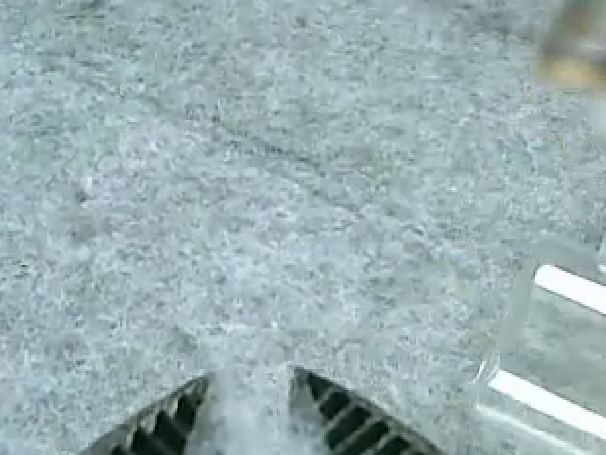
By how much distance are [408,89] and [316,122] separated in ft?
0.096

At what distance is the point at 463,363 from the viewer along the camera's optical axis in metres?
0.205

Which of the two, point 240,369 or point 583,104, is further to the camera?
point 583,104

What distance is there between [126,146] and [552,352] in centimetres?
12.4

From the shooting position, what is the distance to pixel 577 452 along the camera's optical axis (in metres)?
0.194

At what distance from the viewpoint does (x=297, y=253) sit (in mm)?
223

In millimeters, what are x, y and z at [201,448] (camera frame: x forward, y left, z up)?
(119, 14, -30)

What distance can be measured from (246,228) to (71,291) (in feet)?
0.152

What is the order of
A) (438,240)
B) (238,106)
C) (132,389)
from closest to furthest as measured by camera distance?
(132,389), (438,240), (238,106)

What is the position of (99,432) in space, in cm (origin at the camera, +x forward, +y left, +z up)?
(19.6, 4.6, -4.6)

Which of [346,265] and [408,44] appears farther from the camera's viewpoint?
[408,44]

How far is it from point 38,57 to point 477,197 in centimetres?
13.4

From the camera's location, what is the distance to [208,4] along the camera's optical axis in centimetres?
27.6

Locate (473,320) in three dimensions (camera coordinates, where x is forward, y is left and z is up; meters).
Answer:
(0.212, -0.041, -0.022)

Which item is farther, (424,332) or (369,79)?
(369,79)

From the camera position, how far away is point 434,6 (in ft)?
0.903

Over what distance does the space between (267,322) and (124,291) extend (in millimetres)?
37

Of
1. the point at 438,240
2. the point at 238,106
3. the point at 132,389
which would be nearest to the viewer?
the point at 132,389

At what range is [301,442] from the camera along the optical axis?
4.76 inches

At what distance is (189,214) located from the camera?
0.754 feet

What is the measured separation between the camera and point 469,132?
24.6 cm

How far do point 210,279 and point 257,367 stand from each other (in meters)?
0.027

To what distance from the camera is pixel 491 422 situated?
0.647 ft
